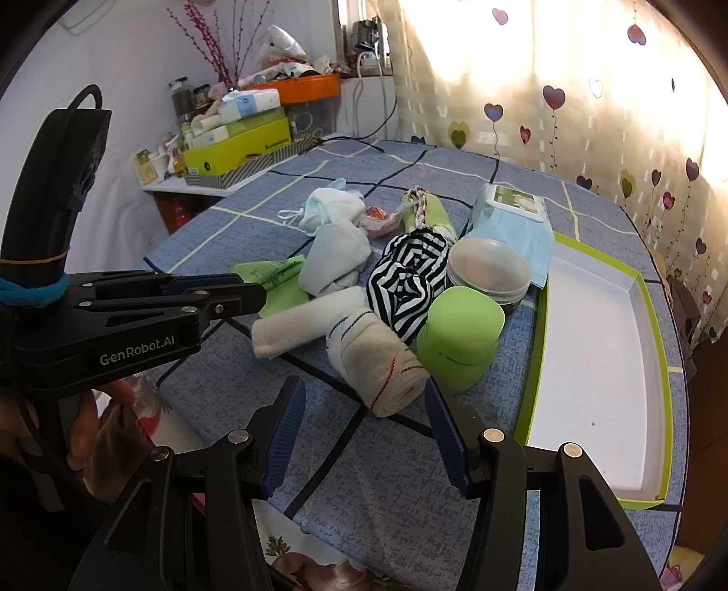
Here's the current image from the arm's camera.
Of pixel 158,298 and pixel 272,155, the more remote from the camera is pixel 272,155.
The vector from pixel 370,128 to pixel 272,155 has a length of 36 centimetres.
Along the camera's viewing axis, pixel 426,307 is 21 centimetres out.
Of pixel 370,128 and pixel 213,435, the one farther from the camera is pixel 370,128.
Ranking pixel 418,502 and pixel 189,373 by depth, the farther comes out as pixel 189,373.
